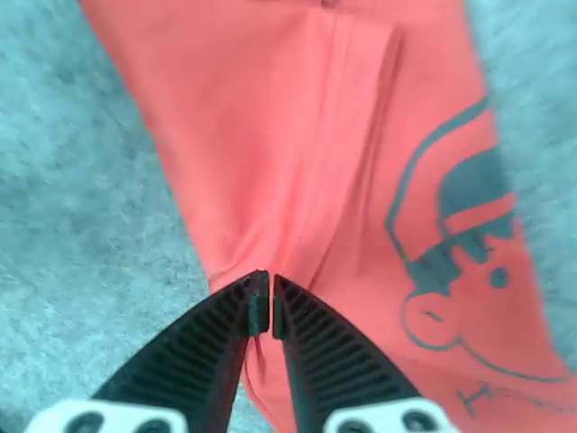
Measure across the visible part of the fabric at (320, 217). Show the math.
Real size: about 12.7 cm
Edges: (199, 254), (499, 163)
Size in the image = sqrt((499 - 199)^2 + (254 - 163)^2) = 313 px
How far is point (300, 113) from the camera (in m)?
0.148
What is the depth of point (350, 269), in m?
0.172
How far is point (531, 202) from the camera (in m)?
0.167
